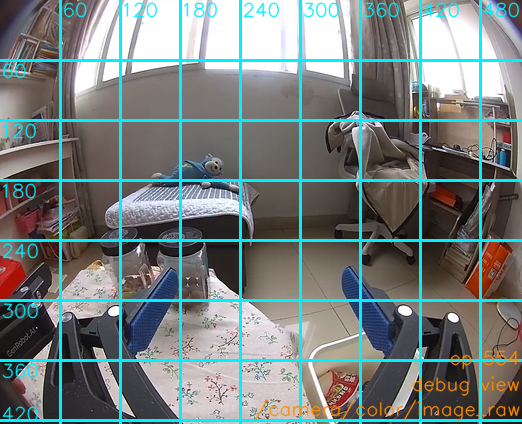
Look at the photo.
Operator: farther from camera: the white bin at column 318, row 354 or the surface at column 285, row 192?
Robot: the surface at column 285, row 192
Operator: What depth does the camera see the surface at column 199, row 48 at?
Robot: 890 mm
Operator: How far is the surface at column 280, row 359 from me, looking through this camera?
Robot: 279 mm
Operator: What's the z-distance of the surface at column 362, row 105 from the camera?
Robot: 1055 mm
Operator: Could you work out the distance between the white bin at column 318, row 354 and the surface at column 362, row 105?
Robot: 1341 mm
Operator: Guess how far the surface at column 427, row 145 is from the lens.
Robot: 1034 mm
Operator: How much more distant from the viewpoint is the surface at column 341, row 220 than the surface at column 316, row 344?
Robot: 899 mm
